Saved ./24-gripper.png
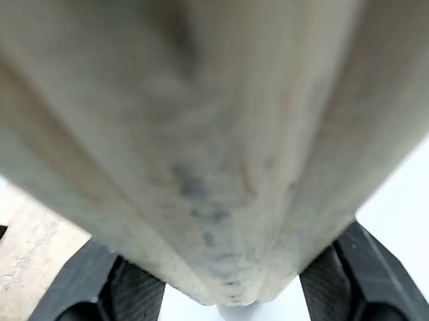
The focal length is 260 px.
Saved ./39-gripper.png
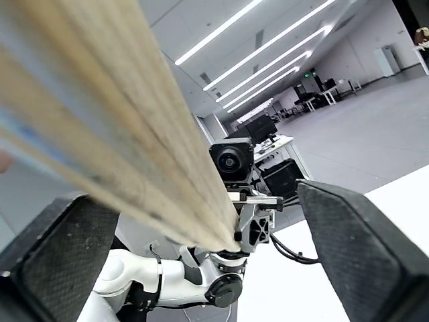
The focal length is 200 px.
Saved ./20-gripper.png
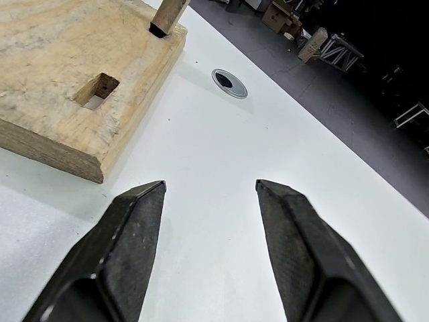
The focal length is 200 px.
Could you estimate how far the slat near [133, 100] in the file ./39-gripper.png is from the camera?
0.060 metres, roughly.
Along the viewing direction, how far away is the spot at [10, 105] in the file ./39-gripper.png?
About 0.040 metres from the camera.
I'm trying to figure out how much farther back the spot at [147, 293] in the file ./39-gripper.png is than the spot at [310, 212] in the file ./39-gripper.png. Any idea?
The spot at [147, 293] in the file ./39-gripper.png is 0.237 metres farther back.
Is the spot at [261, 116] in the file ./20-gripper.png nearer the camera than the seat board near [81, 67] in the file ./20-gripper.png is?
No.
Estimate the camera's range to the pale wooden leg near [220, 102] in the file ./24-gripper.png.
0.035 metres, roughly.
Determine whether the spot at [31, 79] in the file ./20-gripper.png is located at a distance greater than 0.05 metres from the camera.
Yes.
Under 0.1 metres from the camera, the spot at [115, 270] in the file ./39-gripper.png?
No.
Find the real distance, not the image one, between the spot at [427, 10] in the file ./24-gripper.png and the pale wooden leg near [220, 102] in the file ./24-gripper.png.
roughly 0.026 metres
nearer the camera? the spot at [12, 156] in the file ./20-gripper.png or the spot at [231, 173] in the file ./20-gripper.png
I'd say the spot at [12, 156] in the file ./20-gripper.png.
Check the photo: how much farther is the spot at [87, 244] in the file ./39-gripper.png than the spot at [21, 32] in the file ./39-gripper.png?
That's about 0.031 metres.
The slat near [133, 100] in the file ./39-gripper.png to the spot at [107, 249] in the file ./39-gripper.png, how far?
0.058 metres or so.
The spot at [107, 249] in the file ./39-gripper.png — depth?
Estimated at 0.080 metres.
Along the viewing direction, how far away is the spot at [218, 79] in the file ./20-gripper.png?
About 0.276 metres from the camera.
